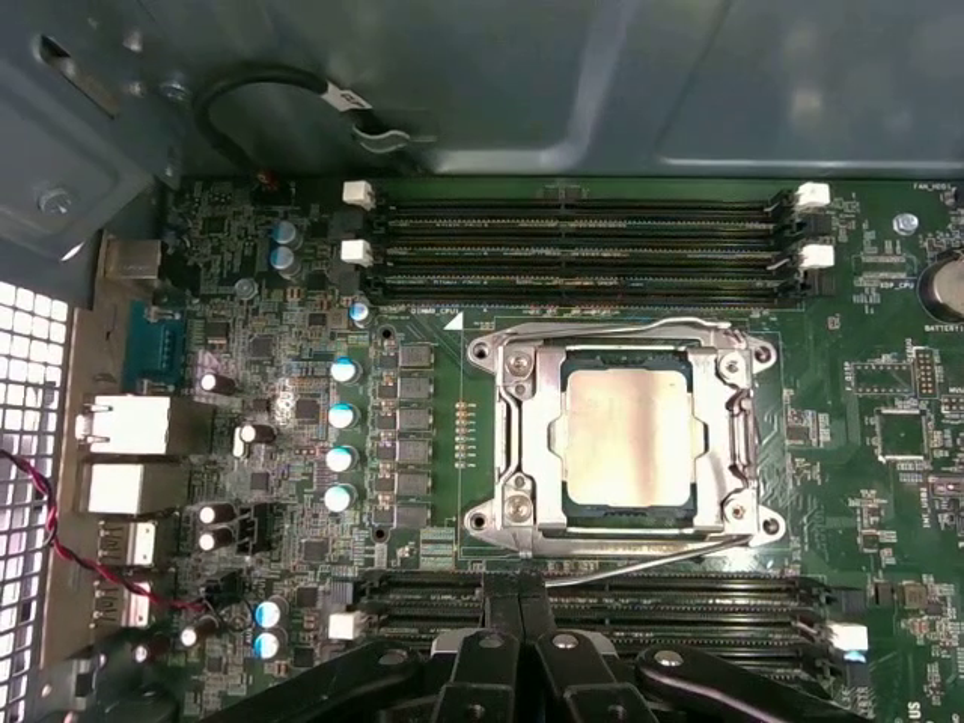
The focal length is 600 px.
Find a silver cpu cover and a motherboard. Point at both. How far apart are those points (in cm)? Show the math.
Silver cpu cover: pixel (624, 437), depth: about 18.8 cm
Motherboard: pixel (463, 377), depth: about 20.0 cm
Offset in the image plane: about 5.4 cm
Depth offset = 20.0 - 18.8 = 1.2 cm
Straight-line distance = sqrt(offset in the image plane^2 + depth offset^2) = sqrt(5.4^2 + 1.2^2) = 5.5 cm
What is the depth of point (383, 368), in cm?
20.0
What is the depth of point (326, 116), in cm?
17.7
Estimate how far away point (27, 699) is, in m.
0.154
